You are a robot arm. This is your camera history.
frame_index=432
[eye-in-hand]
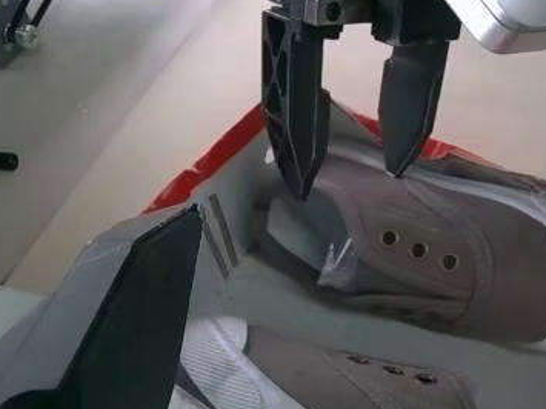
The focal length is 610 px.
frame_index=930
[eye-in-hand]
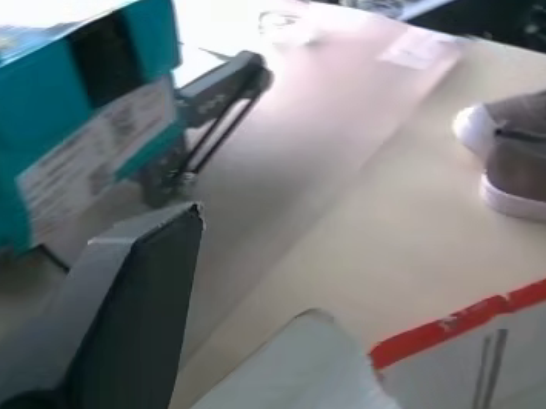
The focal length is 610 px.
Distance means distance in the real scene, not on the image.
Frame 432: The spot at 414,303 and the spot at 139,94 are 22.2 cm apart.
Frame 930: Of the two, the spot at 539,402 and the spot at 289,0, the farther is the spot at 289,0.
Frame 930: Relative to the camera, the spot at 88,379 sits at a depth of 6.7 cm.
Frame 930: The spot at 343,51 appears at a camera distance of 60.9 cm.
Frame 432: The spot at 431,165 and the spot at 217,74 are 17.6 cm apart.
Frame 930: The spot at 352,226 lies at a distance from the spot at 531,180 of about 13.1 cm.
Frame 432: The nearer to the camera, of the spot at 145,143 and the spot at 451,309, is the spot at 451,309.
